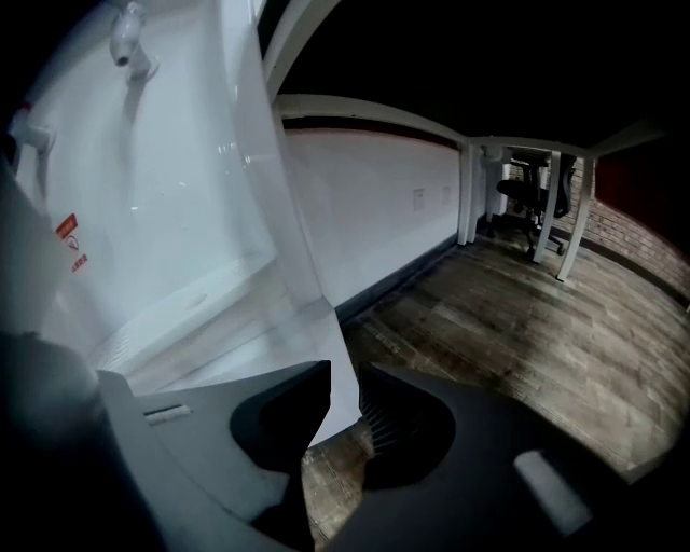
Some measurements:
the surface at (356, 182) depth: 45 cm
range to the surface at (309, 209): 41 cm
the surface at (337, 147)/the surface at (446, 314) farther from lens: The surface at (446, 314)
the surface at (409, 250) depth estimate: 71 cm
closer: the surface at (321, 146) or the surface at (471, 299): The surface at (321, 146)
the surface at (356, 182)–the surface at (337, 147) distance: 12 cm
